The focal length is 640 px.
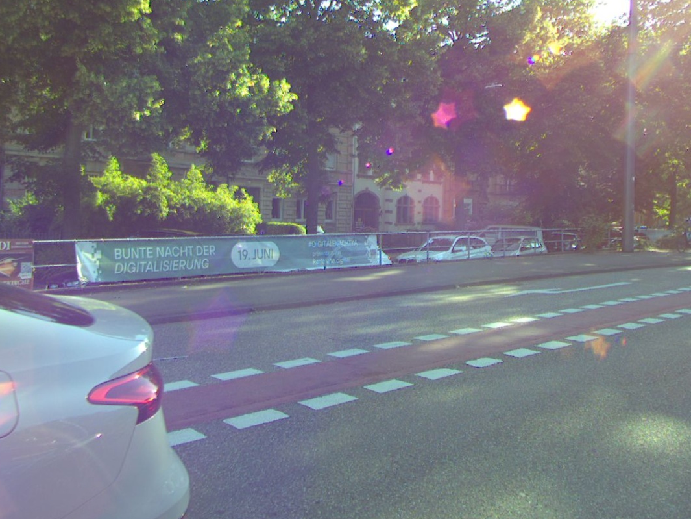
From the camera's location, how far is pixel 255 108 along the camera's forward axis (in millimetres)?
17048

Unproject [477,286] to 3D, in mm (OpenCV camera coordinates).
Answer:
(2705, 523, 13822)

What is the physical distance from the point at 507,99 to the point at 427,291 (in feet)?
66.0

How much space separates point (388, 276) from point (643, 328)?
603 cm

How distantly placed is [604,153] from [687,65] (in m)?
6.04

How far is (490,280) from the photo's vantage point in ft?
49.0

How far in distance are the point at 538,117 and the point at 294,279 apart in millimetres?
25119

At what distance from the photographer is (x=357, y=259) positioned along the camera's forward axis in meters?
15.9

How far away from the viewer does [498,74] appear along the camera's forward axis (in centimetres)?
3143

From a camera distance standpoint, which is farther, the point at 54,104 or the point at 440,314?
the point at 54,104

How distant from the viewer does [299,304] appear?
1088 centimetres

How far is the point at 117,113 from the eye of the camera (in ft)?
46.7

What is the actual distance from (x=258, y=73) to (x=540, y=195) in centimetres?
3003

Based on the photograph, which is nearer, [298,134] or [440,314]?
[440,314]

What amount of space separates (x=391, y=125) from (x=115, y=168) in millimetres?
16221

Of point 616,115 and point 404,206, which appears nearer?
point 616,115

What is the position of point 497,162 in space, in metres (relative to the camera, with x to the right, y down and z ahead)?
(7.22, -4.48, 31.37)

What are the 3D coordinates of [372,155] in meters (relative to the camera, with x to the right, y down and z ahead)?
(0.97, -3.77, 24.16)

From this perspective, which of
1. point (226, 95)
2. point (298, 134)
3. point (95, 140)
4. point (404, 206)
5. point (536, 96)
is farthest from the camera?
point (404, 206)

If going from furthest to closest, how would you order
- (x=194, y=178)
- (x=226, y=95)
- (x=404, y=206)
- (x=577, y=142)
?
(x=404, y=206)
(x=577, y=142)
(x=194, y=178)
(x=226, y=95)

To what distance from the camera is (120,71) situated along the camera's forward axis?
587 inches

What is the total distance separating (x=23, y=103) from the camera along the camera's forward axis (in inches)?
821

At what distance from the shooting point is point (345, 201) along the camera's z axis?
47232 mm
